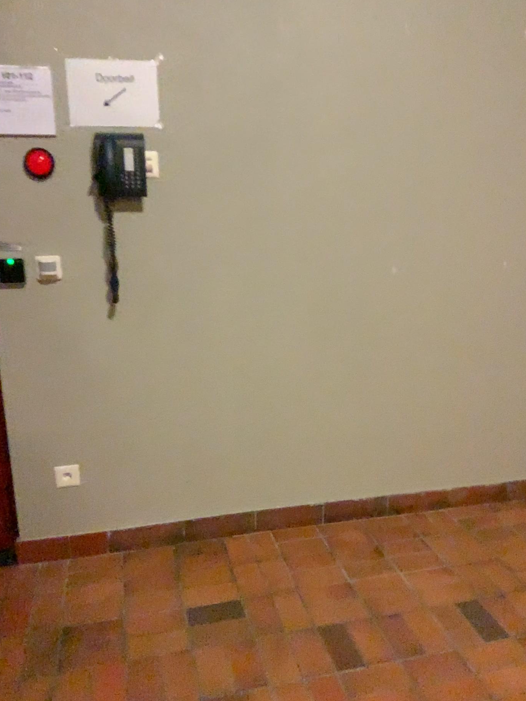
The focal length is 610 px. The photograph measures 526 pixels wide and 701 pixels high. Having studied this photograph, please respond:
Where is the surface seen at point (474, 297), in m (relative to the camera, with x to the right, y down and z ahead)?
(0.89, -0.22, 2.56)

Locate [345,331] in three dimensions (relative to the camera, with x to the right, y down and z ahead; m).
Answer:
(0.33, -0.08, 2.45)

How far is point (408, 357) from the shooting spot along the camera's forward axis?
2.56 meters

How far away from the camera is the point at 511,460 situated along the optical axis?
2.83 m

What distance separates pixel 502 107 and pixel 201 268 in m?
1.35

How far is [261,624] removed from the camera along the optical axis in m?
2.02

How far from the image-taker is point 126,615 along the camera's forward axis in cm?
206

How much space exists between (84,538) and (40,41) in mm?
1799

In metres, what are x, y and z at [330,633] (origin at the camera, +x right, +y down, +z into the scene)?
(0.22, 0.92, 1.98)

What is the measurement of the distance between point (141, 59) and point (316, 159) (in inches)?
27.5

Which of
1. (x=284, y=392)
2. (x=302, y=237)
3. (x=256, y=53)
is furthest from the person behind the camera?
(x=284, y=392)

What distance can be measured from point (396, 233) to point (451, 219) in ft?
0.79

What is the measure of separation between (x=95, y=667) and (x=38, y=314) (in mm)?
1163

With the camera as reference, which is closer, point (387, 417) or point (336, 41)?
point (336, 41)

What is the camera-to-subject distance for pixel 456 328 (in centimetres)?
258

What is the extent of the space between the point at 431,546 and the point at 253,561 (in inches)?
28.4

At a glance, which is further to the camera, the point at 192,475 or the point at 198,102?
the point at 192,475

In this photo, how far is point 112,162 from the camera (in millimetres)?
2019

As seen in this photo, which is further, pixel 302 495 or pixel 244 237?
pixel 302 495

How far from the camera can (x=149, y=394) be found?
2.33m

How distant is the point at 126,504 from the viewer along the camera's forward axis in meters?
2.42

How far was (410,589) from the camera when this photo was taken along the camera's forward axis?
2.19 metres

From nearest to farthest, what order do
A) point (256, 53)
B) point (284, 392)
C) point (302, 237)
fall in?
1. point (256, 53)
2. point (302, 237)
3. point (284, 392)
